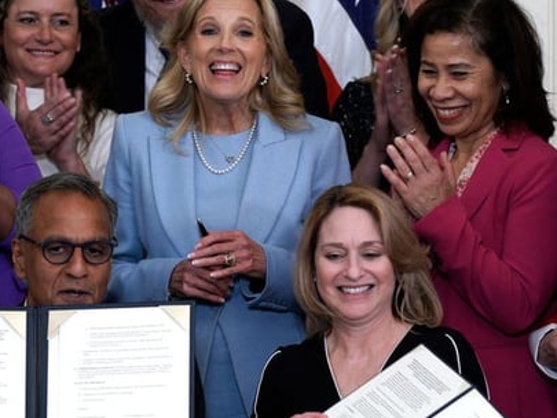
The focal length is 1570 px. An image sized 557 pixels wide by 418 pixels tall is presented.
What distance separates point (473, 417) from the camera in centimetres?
320

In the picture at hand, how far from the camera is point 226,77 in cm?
423

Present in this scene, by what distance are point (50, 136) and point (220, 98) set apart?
70 cm

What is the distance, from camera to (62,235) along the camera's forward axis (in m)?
3.68

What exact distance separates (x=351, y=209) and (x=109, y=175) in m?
0.86

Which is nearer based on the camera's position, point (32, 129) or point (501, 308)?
point (501, 308)

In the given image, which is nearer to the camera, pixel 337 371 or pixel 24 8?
pixel 337 371

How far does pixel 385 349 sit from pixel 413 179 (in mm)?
506

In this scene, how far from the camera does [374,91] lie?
14.9ft

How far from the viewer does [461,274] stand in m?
3.87

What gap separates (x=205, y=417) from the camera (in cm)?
393

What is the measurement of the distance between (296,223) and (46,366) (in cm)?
103

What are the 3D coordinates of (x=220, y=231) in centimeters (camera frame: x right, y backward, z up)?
(-15, -399, -6)

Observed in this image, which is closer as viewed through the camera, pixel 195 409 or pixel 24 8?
pixel 195 409

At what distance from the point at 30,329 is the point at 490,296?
1.17 m

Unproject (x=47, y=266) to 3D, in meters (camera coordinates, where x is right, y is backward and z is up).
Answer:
(-0.54, -3.66, -0.13)

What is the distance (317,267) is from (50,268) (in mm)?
627

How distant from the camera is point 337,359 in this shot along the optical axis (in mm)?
3660

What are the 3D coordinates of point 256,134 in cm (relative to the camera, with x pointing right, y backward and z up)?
(-6, -425, 20)

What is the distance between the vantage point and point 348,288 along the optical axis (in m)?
3.65

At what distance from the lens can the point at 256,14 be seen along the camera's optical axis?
4.33m
